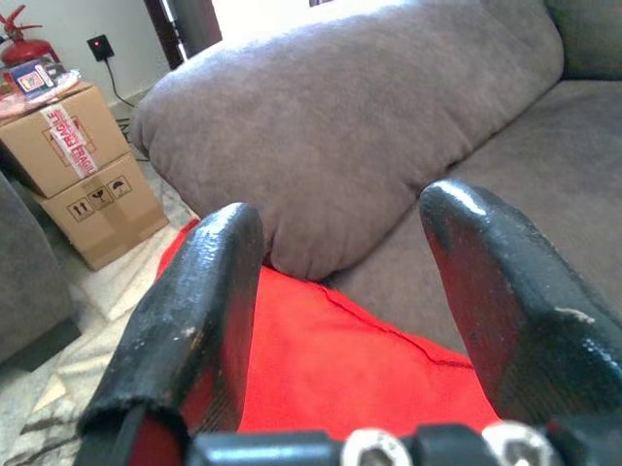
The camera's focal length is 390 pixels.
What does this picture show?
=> Two dark gripper fingers are held over a red cloth on a brownish-grey sofa, with cardboard boxes and a red fire extinguisher in the background.
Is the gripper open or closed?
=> It is open.
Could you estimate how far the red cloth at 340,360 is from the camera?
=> Around 0.260 meters.
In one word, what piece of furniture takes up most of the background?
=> Sofa
